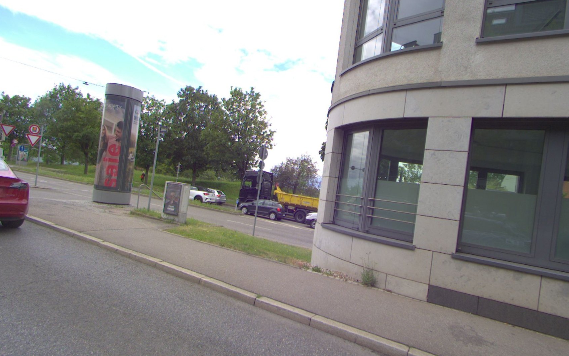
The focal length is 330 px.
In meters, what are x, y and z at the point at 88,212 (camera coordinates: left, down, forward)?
(6.03, 1.04, 10.24)

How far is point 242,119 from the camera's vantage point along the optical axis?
3129 centimetres

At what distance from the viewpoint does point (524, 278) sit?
14.3ft

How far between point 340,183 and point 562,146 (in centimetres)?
364

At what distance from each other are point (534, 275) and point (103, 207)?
13.2 metres

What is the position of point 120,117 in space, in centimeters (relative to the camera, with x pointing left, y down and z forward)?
(673, -239, 1386)

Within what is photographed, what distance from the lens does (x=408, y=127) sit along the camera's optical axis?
5.66 metres

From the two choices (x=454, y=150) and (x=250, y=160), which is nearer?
(x=454, y=150)

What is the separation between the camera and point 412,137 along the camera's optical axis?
25.2 ft

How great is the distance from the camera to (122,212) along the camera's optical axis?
1157 centimetres

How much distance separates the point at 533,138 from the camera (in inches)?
247

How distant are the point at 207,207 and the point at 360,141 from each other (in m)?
18.3

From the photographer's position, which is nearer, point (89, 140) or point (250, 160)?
point (250, 160)

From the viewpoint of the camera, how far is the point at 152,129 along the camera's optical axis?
40.0 m

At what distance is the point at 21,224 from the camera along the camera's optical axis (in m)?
6.52

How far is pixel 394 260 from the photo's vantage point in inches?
208

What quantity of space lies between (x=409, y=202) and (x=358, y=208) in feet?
3.53

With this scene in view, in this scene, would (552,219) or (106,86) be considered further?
(106,86)

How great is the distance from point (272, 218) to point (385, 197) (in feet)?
66.5

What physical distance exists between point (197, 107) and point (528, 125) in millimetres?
44695

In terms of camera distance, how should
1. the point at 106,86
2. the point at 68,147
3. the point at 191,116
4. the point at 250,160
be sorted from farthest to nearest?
the point at 68,147, the point at 191,116, the point at 250,160, the point at 106,86

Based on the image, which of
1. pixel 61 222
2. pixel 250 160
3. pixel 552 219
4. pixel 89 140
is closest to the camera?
pixel 552 219

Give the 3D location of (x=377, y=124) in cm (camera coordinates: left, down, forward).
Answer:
(-169, -93, 601)
